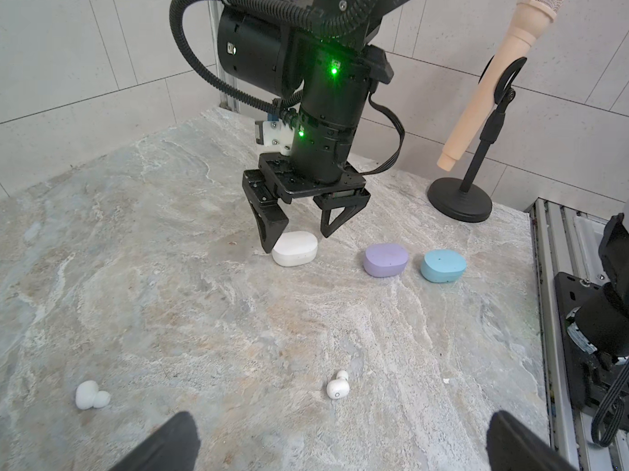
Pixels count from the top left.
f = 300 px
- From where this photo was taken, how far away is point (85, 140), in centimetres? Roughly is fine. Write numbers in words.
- Fifty-five centimetres
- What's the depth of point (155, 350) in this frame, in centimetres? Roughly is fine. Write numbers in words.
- Thirty-one centimetres
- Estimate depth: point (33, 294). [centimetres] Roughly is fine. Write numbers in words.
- Thirty-five centimetres
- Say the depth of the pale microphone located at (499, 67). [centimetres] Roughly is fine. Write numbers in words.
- Thirty-nine centimetres
